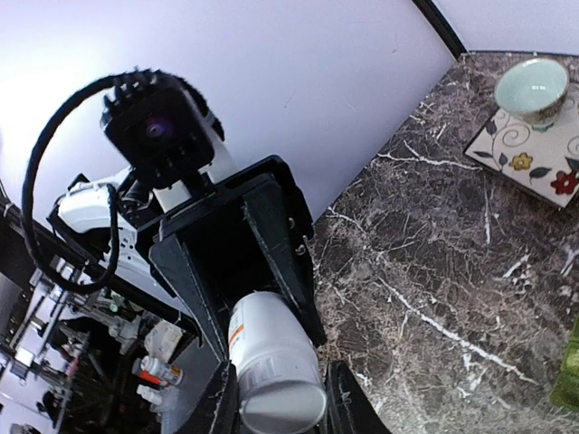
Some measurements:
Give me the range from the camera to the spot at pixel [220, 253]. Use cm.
The camera is 17.2 cm from the spot at pixel [220, 253].
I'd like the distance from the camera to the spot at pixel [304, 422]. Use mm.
About 86 mm.
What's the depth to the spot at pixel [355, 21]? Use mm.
580 mm, roughly.
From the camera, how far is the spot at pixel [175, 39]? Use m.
Around 0.528 m.
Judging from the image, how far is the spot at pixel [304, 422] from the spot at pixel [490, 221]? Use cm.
It's about 37.5 cm.
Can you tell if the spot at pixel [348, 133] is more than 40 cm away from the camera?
yes
